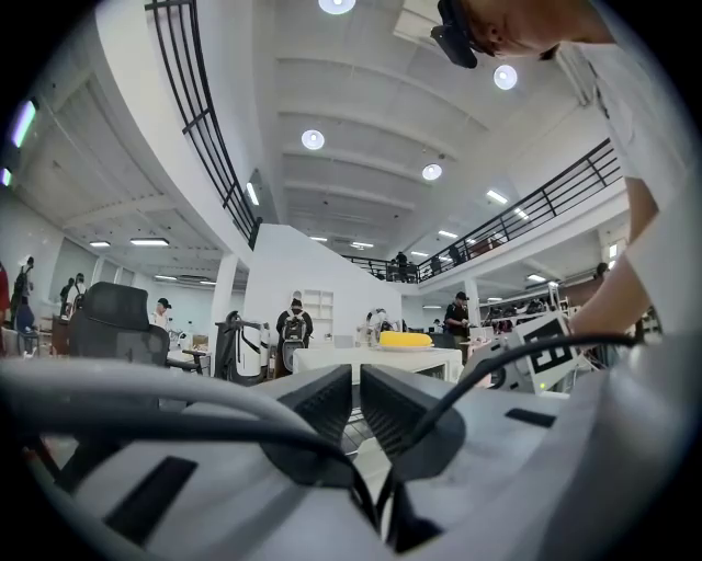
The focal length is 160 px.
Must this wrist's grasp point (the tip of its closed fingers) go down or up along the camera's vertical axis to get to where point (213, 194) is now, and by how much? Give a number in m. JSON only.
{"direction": "up", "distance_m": 1.344}

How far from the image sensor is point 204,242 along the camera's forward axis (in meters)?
2.83

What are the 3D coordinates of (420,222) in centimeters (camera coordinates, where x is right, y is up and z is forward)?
(302.1, 262.0, 691.7)

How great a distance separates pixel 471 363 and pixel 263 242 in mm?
4684

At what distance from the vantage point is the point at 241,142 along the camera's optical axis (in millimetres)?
2611

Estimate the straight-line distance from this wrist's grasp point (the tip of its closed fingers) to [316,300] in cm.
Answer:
378.0

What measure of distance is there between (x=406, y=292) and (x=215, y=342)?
20.273 feet

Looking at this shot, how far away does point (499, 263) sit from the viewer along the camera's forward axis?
3263mm

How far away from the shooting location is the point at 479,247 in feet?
14.04

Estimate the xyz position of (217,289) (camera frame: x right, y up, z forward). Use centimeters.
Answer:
(-256.0, -17.0, 259.2)

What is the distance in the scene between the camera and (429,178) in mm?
3843

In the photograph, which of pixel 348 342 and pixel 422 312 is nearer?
pixel 348 342

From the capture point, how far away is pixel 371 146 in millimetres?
4321

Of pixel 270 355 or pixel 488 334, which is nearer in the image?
pixel 488 334

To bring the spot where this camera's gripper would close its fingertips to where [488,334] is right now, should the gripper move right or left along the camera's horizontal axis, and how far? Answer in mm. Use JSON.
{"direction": "right", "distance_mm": 2459}

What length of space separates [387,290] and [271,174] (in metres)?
4.94

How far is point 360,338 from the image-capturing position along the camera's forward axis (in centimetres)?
388.0

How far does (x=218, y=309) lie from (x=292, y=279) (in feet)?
5.71

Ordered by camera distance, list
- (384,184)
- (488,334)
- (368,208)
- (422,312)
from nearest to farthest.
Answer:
(488,334)
(384,184)
(368,208)
(422,312)

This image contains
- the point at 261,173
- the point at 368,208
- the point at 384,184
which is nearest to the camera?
the point at 261,173

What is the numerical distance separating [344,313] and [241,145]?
467.7cm

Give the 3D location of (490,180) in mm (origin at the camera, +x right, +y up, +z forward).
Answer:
(4209, 3099, 3713)

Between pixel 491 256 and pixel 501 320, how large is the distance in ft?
5.35

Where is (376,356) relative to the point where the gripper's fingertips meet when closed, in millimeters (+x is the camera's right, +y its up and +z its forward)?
(48, -130, 266)

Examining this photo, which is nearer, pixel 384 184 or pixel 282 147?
pixel 282 147

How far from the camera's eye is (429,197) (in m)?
6.11

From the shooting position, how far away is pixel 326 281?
402.5 cm
